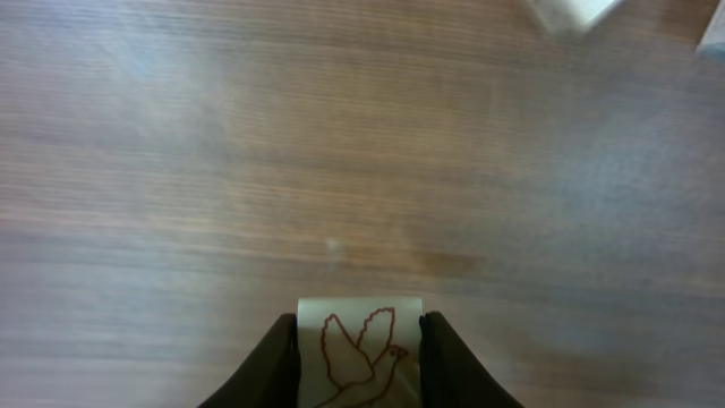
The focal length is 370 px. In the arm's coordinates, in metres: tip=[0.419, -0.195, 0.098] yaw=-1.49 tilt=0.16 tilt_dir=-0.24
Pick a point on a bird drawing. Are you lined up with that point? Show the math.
Bird drawing: pixel (364, 357)
Spot straight below the gripper: (360, 334)
Offset right in the image ≈ 0.001 m
Offset up in the image ≈ 0.002 m
Image right, in the arm's axes = (cos(yaw), sin(yaw)) = (cos(-1.49), sin(-1.49)) = (0.081, -0.997)
Image up, in the arm's axes = (-sin(yaw), cos(yaw)) = (0.997, 0.081)
Move = offset right * image right + offset up * image up = 0.001 * (0.081, -0.997) + 0.002 * (0.997, 0.081) = (0.002, -0.001) m
Target = tip + move = (0.419, -0.195) + (0.002, -0.001) = (0.421, -0.196) m
Length of the move = sqrt(0.002^2 + (-0.001)^2) = 0.002 m
Lined up (within 0.02 m)? 0.002 < 0.02, so yes
